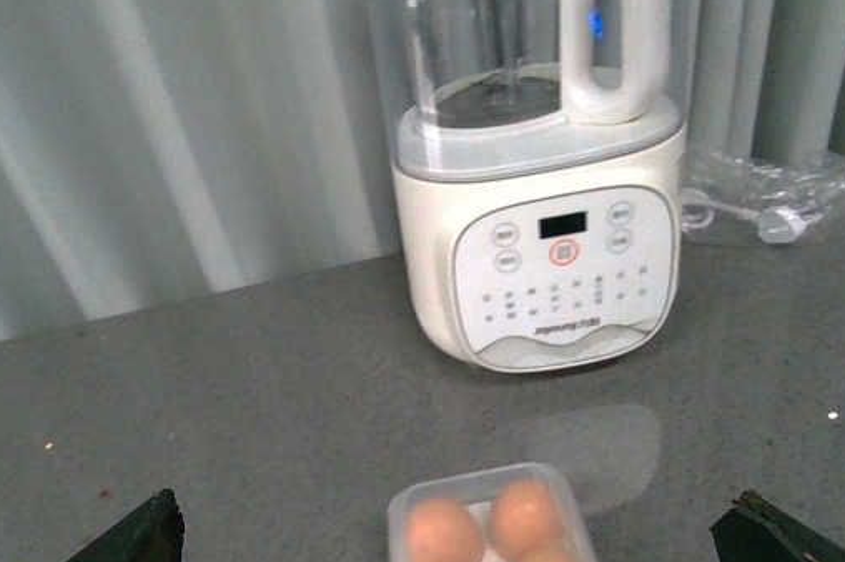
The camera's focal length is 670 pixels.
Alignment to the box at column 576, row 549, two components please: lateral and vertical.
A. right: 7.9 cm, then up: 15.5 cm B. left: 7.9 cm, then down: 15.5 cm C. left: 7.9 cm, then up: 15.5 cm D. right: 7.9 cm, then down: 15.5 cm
D. right: 7.9 cm, then down: 15.5 cm
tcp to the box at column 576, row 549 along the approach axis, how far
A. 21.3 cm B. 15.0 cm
B. 15.0 cm
